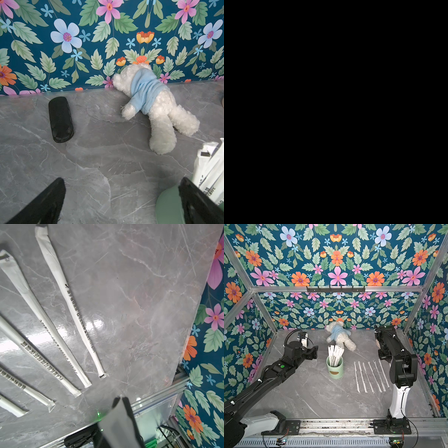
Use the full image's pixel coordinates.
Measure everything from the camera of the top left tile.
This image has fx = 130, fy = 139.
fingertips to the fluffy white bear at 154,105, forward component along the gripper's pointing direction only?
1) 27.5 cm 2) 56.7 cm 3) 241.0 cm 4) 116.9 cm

1) 27.5 cm

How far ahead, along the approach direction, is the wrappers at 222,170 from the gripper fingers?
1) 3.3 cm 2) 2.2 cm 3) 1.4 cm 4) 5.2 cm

4) 5.2 cm

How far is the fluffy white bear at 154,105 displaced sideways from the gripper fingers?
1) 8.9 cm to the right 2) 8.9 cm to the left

1) 8.9 cm to the right

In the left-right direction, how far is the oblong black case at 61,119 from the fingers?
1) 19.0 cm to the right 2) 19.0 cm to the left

2) 19.0 cm to the left

